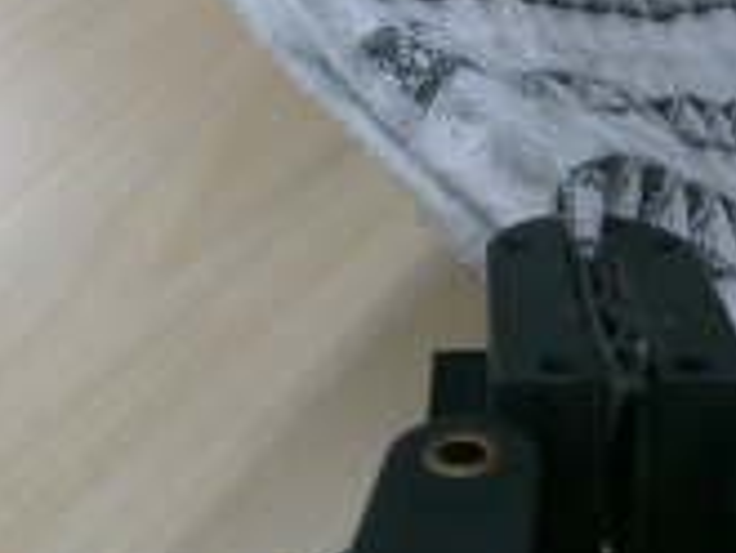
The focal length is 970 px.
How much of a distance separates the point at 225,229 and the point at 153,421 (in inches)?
1.88

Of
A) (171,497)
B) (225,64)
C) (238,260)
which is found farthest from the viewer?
(225,64)

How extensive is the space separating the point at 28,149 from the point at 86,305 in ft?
0.180

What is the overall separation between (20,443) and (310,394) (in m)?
0.062

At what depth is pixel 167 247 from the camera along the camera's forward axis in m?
0.233

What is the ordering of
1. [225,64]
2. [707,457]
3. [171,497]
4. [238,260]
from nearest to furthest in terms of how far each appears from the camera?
[707,457] → [171,497] → [238,260] → [225,64]

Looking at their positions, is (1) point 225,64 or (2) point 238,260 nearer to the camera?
(2) point 238,260

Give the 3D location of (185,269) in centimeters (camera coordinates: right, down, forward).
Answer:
(-4.0, -0.2, 22.8)

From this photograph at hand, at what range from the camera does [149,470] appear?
204mm

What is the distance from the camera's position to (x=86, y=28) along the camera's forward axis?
0.281 metres

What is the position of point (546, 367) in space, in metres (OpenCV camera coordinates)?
(0.015, 0.008, 0.081)

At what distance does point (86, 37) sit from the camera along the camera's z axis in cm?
27.9

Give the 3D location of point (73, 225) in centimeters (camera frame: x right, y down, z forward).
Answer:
(-6.9, -1.3, 24.3)

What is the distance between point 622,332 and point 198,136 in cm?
17.9

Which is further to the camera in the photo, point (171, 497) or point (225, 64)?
point (225, 64)

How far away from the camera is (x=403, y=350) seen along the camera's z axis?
0.668ft

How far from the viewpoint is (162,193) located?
0.242 m

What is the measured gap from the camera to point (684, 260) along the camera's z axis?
101mm

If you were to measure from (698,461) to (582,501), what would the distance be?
0.033 feet

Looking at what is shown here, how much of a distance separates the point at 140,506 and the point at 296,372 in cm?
3.9

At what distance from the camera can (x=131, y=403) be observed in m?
0.213

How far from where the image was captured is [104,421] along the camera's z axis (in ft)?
0.696

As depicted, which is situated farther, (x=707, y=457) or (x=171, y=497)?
(x=171, y=497)
